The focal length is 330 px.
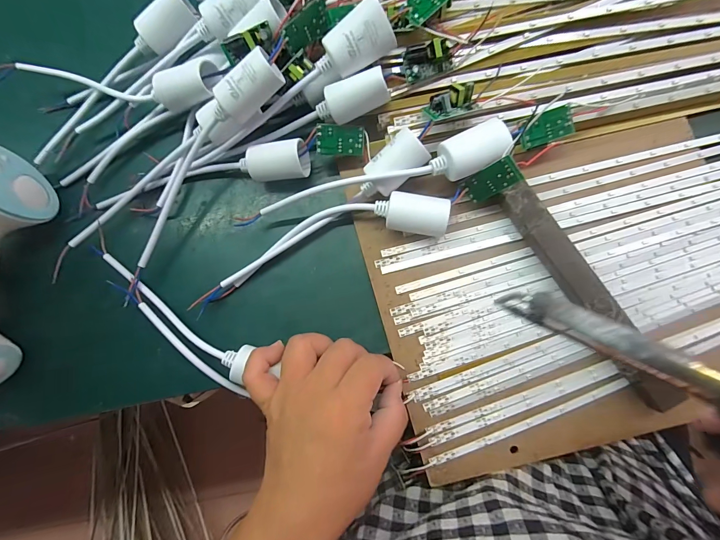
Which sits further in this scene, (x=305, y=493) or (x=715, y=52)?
(x=715, y=52)

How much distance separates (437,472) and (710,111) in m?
0.337

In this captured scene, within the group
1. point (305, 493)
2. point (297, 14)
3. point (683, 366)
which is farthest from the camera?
point (297, 14)

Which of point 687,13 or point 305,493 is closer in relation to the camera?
point 305,493

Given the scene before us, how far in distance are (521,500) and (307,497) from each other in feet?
0.451

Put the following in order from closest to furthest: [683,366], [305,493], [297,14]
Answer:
[683,366] → [305,493] → [297,14]

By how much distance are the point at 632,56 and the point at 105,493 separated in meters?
1.413

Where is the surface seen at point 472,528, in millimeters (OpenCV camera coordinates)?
(64, 148, 189)

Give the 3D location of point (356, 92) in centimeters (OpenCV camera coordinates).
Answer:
(-0.2, -12.3, 23.3)

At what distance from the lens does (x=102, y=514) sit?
954 millimetres

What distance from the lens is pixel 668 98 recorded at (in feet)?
0.809

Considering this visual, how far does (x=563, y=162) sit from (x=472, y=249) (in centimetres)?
9.8

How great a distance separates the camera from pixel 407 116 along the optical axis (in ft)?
0.808

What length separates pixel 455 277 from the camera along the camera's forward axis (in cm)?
25.8

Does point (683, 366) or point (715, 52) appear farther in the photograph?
point (715, 52)

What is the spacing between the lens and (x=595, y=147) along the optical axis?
0.850ft

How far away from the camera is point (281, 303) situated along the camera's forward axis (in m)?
0.270

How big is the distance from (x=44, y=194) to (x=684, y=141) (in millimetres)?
506

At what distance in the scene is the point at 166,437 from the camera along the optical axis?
3.238ft

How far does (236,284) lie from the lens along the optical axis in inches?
10.60

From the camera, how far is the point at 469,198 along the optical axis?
0.817ft

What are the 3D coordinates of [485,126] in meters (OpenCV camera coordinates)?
(0.084, -0.097, 0.226)

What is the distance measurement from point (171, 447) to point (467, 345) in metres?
1.095
